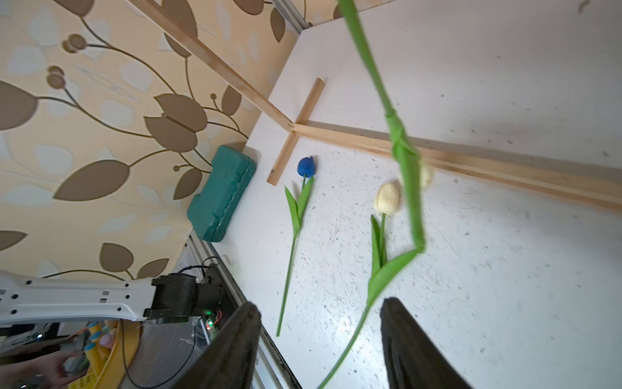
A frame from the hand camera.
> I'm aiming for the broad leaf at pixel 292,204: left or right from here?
Confirmed: left.
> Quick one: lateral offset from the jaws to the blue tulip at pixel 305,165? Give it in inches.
From here, 1.0 in left.
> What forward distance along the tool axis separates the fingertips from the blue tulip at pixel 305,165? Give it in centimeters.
36.8 cm.
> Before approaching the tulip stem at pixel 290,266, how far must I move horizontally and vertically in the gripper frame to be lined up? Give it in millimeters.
Move the gripper 52 mm left and 225 mm down.
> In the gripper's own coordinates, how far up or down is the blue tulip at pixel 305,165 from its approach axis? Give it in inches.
Move the gripper 2.8 in down.
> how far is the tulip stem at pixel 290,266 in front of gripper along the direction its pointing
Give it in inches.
Estimated 10.0 in.
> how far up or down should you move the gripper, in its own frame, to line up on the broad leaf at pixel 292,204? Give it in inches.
For the arm to point straight at the broad leaf at pixel 292,204, its up/down shift in the gripper frame is 5.5 in down.
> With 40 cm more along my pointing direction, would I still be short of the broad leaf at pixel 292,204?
No
